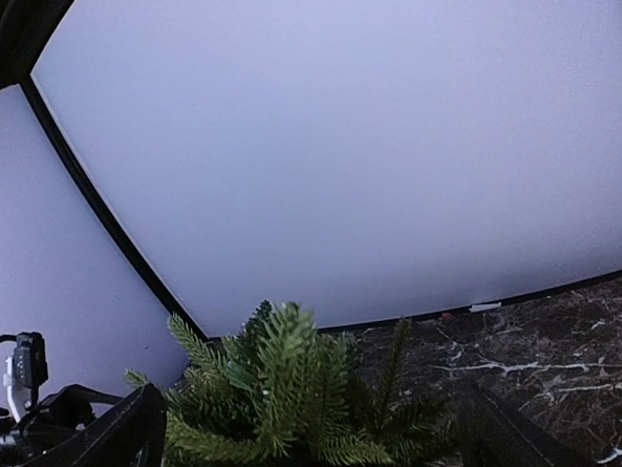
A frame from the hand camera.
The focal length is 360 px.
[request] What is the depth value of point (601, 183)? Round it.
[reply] 0.45 meters
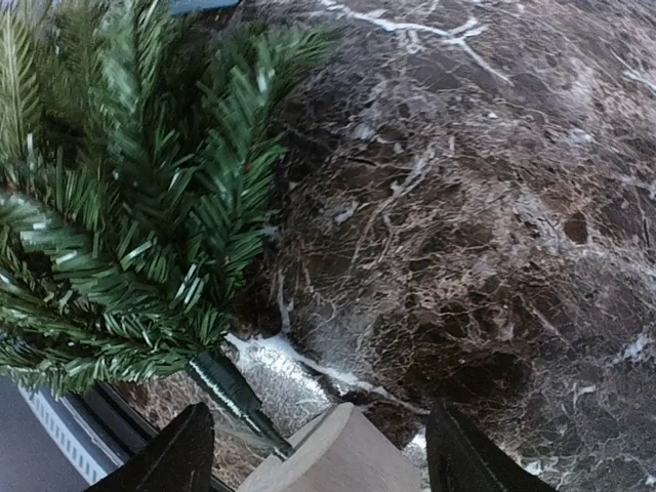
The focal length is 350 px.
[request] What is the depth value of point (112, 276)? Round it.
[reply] 0.11 meters
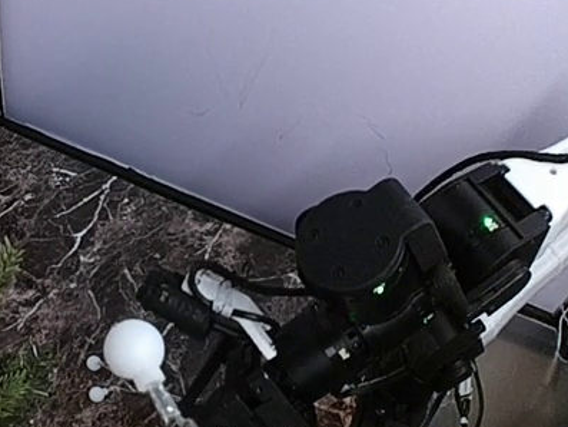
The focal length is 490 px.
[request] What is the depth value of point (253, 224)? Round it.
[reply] 0.72 meters
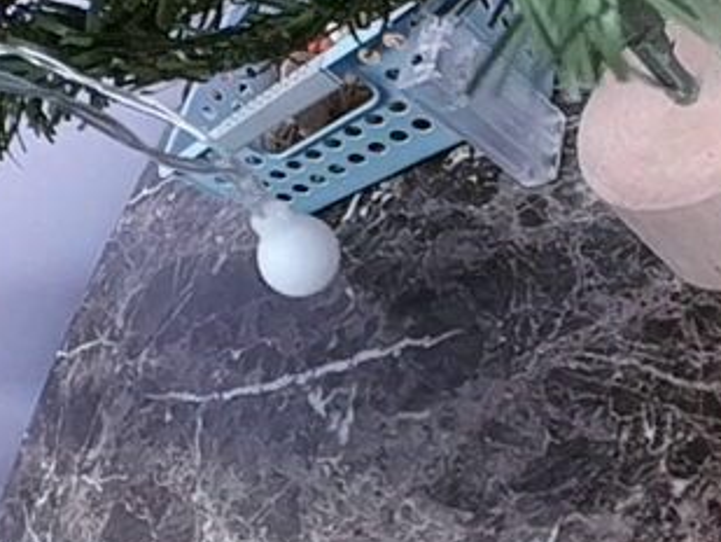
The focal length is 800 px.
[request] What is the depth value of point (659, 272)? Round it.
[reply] 0.25 meters
